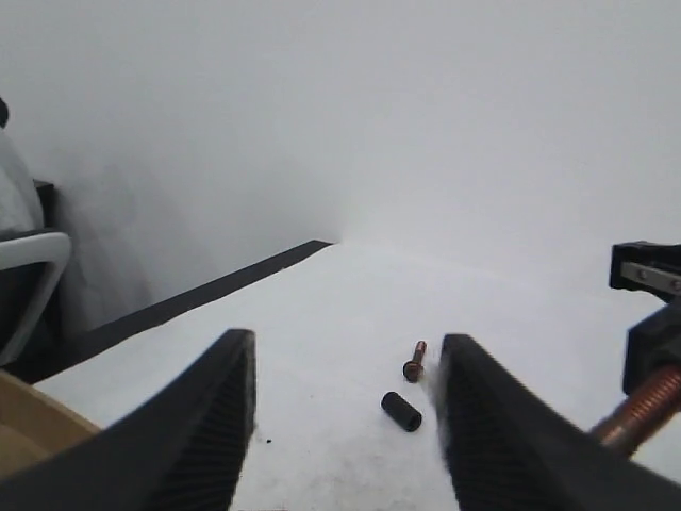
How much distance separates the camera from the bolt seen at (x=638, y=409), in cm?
approximately 13.9 cm
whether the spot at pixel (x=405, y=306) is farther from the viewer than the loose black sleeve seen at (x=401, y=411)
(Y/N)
Y
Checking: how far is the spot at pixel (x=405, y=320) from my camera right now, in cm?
approximately 60.7 cm
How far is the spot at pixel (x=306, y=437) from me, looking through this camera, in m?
approximately 0.411 m
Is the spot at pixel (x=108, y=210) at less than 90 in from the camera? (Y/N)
Y
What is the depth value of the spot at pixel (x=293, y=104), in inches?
approximately 32.8 in
